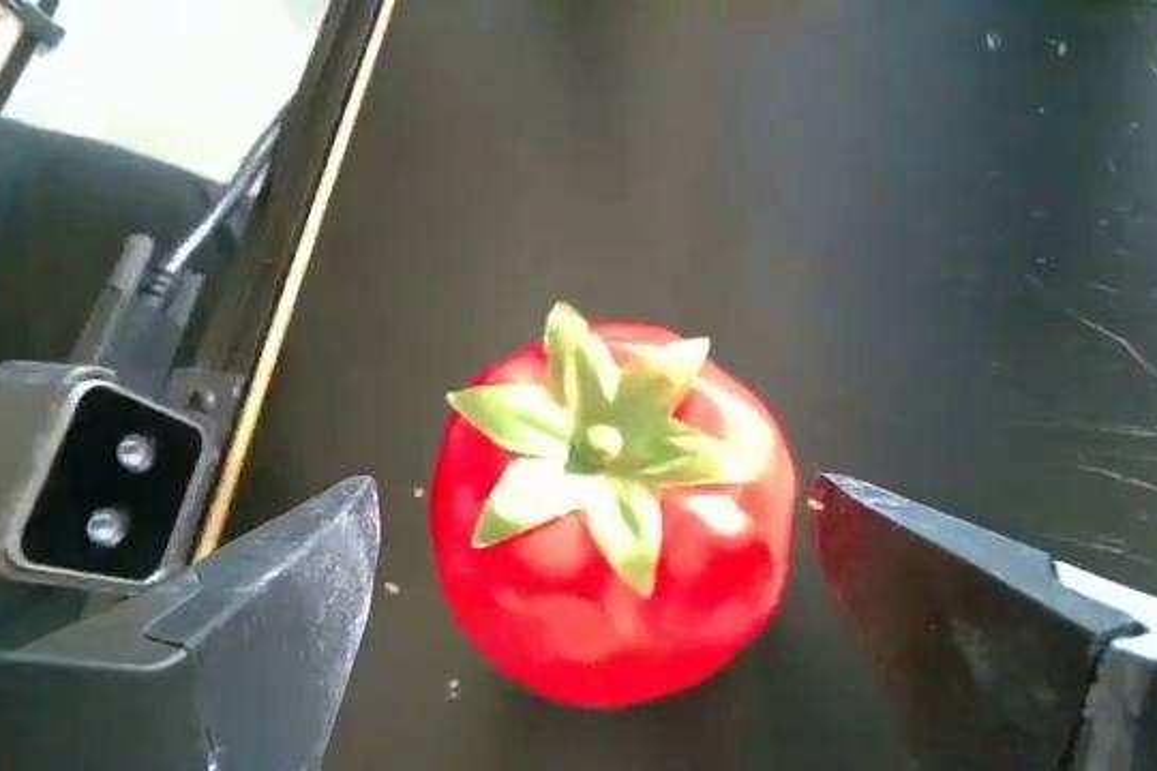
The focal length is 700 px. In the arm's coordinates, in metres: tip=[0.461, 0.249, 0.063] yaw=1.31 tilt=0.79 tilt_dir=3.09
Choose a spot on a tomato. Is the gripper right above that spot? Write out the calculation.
Tomato: at (618, 515)
Spot straight below the gripper: (610, 505)
Error right in the picture ≈ 0.002 m
Error up in the picture ≈ -0.003 m
Picture right, in the arm's axes = (cos(yaw), sin(yaw)) = (cos(1.31), sin(1.31)) = (0.258, 0.966)
Picture up, in the arm's axes = (-sin(yaw), cos(yaw)) = (-0.966, 0.258)
Move = error right × picture right + error up × picture up = 0.002 × (0.258, 0.966) + (-0.003) × (-0.966, 0.258) = (0.003, 0.001) m
Goal = tip + move = (0.461, 0.249) + (0.003, 0.001) = (0.464, 0.250) m
Distance to move = √(0.003² + 0.001²) = 0.003 m
Lined up (within 0.02 m)? 0.003 < 0.02, so yes
